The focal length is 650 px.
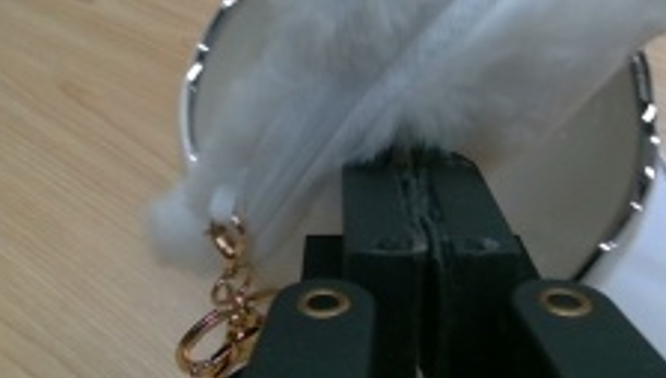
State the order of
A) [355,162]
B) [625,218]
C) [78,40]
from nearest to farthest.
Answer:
[355,162], [625,218], [78,40]

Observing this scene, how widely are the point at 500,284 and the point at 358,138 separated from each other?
45mm

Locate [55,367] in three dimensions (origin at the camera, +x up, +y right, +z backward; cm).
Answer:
(-6.2, -9.6, -22.9)

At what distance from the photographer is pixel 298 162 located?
127mm

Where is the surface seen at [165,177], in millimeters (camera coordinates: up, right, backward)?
(5, -71, -278)

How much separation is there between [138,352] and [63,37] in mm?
184

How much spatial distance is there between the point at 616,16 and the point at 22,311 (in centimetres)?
22.6

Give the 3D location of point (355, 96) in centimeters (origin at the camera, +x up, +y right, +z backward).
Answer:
(1.6, 0.4, -11.3)

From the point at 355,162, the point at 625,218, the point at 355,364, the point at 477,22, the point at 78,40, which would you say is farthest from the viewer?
the point at 78,40

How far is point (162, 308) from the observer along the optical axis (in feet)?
0.792

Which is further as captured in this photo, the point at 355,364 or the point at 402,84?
the point at 402,84

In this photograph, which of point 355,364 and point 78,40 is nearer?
point 355,364

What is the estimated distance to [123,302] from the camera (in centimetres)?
24.3

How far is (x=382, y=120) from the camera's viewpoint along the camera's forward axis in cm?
11.2

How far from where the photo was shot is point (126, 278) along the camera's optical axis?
24.9 centimetres

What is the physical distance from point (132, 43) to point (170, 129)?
6.6 cm

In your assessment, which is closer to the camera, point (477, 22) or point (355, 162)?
point (477, 22)

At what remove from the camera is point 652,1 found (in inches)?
3.90

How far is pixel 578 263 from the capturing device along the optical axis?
0.155m

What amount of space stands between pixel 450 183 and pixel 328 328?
4.2 centimetres

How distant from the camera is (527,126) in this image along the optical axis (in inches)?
4.72

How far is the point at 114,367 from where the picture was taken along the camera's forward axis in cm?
22.8

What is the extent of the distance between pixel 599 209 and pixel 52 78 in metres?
0.261
